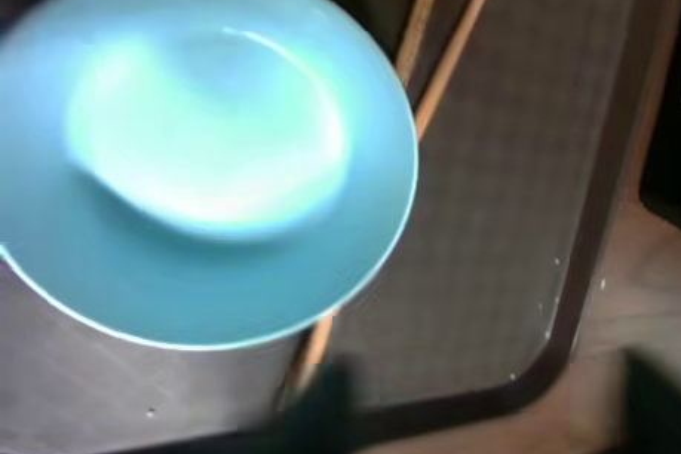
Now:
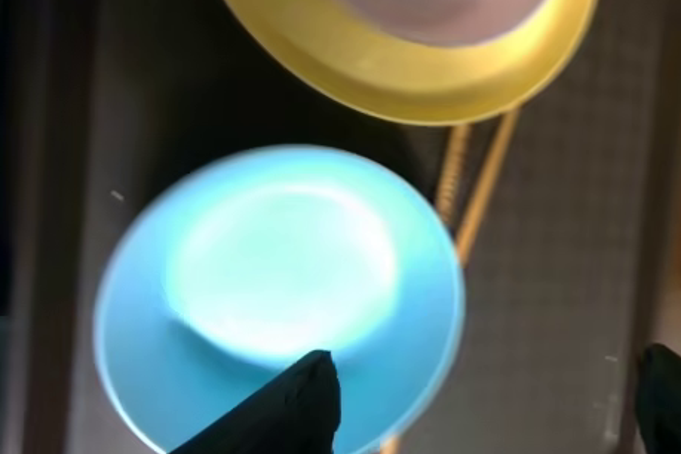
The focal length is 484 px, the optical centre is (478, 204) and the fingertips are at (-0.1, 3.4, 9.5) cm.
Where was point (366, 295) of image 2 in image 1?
[307, 169]
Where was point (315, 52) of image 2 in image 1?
out of view
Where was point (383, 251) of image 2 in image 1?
[331, 121]
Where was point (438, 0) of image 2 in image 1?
out of view
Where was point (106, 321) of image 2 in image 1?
out of view
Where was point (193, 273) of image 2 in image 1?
[96, 118]
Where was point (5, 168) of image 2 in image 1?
out of view
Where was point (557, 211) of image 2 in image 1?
[522, 103]
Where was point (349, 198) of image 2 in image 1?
[295, 51]
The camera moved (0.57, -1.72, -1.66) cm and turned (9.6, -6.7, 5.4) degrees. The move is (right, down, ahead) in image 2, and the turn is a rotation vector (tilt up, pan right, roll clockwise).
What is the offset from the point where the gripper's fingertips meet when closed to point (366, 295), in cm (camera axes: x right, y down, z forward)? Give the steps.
In image 1: (307, 169)
Lens distortion: small
Corrected for the turn = (307, 169) rotated by (-9.6, 6.7, -5.4) degrees = (369, 263)
Shift in y = 263 - 295 = -32 px
Pixels from centre = 263 - 204 = 59 px
Depth = (focal length · move down - pixels from centre · move ahead) / shift = (484 · (-1.72) - 59 · (-1.66)) / (-32) = (-832.48 - (-97.94)) / (-32) = -734.54 / (-32) = 23.0 cm
Right of the camera = (x - centre x) · depth / focal length = (366 - 478) · 23.0 / 484 = -5.3 cm
Down from the camera = (y - centre y) · depth / focal length = (295 - 204) · 23.0 / 484 = 4.3 cm
Offset = (right, down, depth) - fingertips = (-5.3, 4.3, 23.0) - (-0.1, 3.4, 9.5) = (-5.2, 0.9, 13.5) cm
Is that point where the fingertips would close? no
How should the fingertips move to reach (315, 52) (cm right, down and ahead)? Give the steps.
In image 1: out of view, so can't triangulate
Estimated depth ≈ 19.9 cm
Right of the camera = (x - centre x) · depth / focal length = (315 - 478) · 19.9 / 484 = -6.7 cm
Down from the camera = (y - centre y) · depth / focal length = (52 - 204) · 19.9 / 484 = -6.2 cm
Offset = (right, down, depth) - fingertips = (-6.7, -6.2, 19.9) - (-0.1, 3.4, 9.5) = (-6.6, -9.6, 10.4) cm
Is that point where the fingertips would close? no
